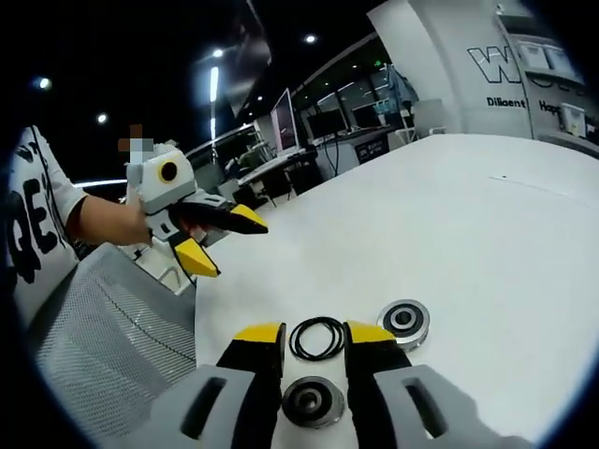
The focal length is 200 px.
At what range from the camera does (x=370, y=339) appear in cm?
7.9

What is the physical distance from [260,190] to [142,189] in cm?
364.7

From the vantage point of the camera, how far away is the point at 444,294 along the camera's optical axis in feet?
0.48

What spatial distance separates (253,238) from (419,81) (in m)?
2.64

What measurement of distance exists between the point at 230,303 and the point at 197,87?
3.76 metres

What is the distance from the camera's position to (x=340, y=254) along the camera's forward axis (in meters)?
0.27

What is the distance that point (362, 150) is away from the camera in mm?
1917

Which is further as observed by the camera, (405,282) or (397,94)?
(397,94)

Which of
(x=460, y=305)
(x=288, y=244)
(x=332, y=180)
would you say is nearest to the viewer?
(x=460, y=305)

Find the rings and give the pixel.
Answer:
(317, 338)

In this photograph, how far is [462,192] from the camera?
273mm

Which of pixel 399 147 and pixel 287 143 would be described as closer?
pixel 287 143

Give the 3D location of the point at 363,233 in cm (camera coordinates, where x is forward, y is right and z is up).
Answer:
(29.1, 8.4, -0.4)

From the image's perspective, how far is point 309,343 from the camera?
0.530 feet

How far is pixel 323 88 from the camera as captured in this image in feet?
11.45

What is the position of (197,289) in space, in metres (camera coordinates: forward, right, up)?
(0.322, -0.207, -0.111)

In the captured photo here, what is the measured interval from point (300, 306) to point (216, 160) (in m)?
4.80

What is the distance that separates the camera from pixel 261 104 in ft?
13.61
